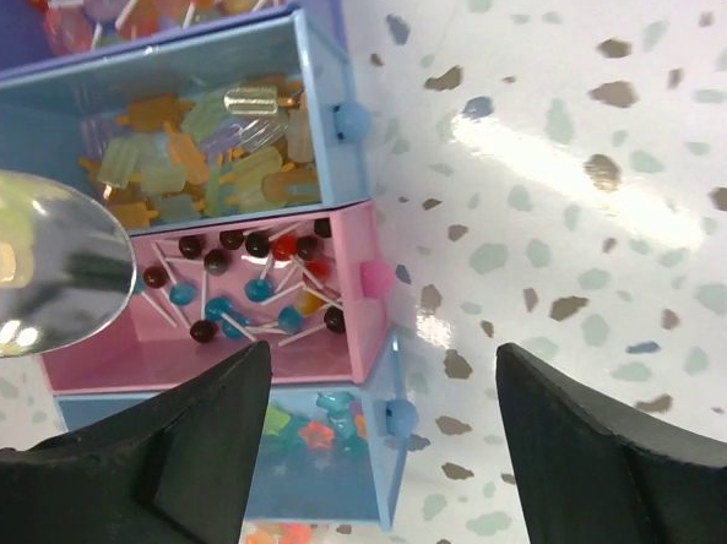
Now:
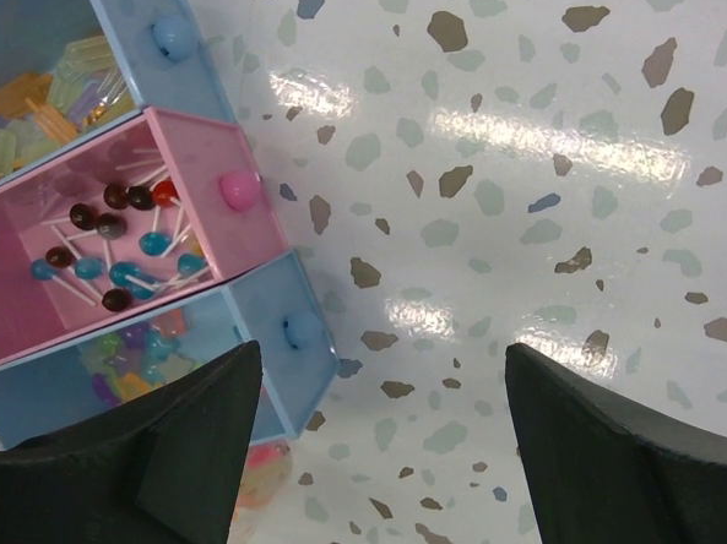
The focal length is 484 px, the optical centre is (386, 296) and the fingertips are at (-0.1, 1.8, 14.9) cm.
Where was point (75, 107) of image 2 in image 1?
[210, 139]
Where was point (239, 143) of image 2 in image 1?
[372, 221]
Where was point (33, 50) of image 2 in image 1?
[184, 76]
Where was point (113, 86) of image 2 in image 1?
[256, 132]
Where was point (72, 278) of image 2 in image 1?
[163, 300]
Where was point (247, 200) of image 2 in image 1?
[380, 290]
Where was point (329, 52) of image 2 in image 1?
[482, 158]
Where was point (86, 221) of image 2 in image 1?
[194, 252]
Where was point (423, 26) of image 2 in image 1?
[581, 163]
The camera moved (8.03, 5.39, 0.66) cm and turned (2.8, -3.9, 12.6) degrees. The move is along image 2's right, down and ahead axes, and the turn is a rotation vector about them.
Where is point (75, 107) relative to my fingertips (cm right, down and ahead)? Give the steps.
Same point in image 1: (210, 139)
Lens distortion: small
With the camera's turn undone = (210, 139) rotated by (-2.8, 3.9, -12.6) degrees = (222, 205)
Shift in x = 222 - 75 = 147 px
Pixels from centre = 222 - 386 = -164 px
Depth = (focal length · move right - pixels from centre · move ahead) / shift = (484 · 8.03 - (-164) · 0.66) / 147 = (3886.52 - (-108.24)) / 147 = 3994.76 / 147 = 27.2 cm
Right of the camera ≈ -17.7 cm
Down from the camera ≈ -10.8 cm
Offset = (right, down, depth) - fingertips = (-17.7, -10.8, 27.2) - (-0.1, 1.8, 14.9) = (-17.6, -12.6, 12.3) cm
Between the fingers? no
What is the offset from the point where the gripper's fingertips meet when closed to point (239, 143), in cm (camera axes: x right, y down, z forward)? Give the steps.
Same point in image 1: (372, 221)
Lens distortion: small
With the camera's turn undone = (372, 221) rotated by (-2.8, 3.9, -12.6) degrees = (391, 246)
Shift in x = 391 - 239 = 152 px
Pixels from centre = 391 - 386 = 5 px
Depth = (focal length · move right - pixels from centre · move ahead) / shift = (484 · 8.03 - 5 · 0.66) / 152 = (3886.52 - 3.3) / 152 = 3883.22 / 152 = 25.5 cm
Right of the camera = (x - centre x) · depth / focal length = (239 - 386) · 25.5 / 484 = -7.7 cm
Down from the camera = (y - centre y) · depth / focal length = (143 - 296) · 25.5 / 484 = -8.1 cm
Offset = (right, down, depth) - fingertips = (-7.7, -8.1, 25.5) - (-0.1, 1.8, 14.9) = (-7.6, -9.9, 10.6) cm
Between the fingers? no
